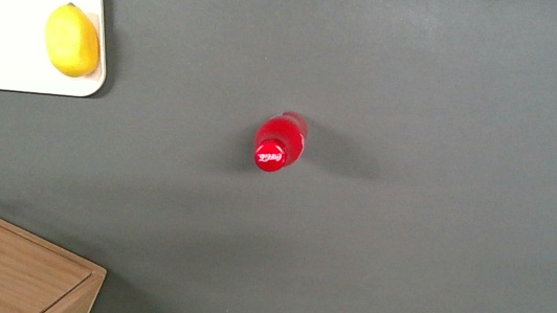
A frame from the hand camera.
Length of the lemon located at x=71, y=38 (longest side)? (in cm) 8 centimetres
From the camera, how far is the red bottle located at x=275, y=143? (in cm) 36 centimetres
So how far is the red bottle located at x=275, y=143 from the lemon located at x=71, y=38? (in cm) 30 centimetres
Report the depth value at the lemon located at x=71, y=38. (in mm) 466 millimetres
